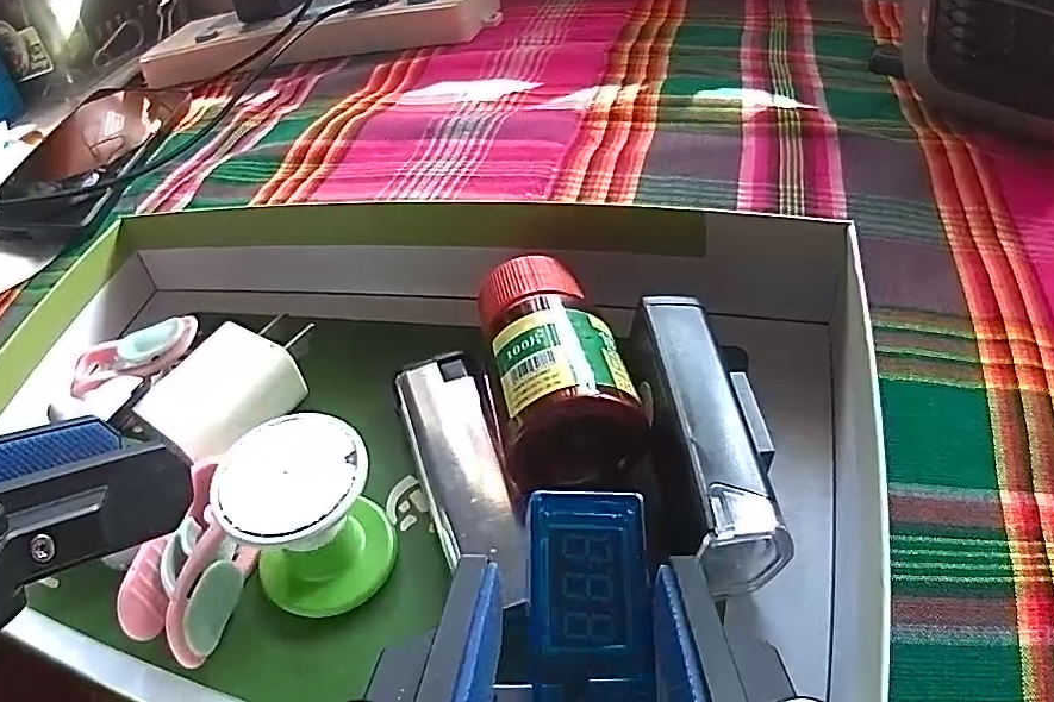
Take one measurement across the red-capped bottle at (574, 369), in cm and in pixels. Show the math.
True span ≈ 2.6 cm
Endpoints: (497, 383), (621, 361)
Apparent span = sqrt((621 - 497)^2 + (383 - 361)^2) = 126 px
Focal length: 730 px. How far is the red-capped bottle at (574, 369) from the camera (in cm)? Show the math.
Depth = focal length * true span / apparent span = 730 * 2.6 / 126 = 15.1 cm
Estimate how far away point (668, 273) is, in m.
0.192
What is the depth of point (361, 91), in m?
0.350
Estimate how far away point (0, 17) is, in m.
0.431
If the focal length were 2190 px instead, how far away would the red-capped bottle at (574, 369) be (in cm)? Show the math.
Depth = focal length * true span / apparent span = 2190 * 2.6 / 126 = 45.2 cm
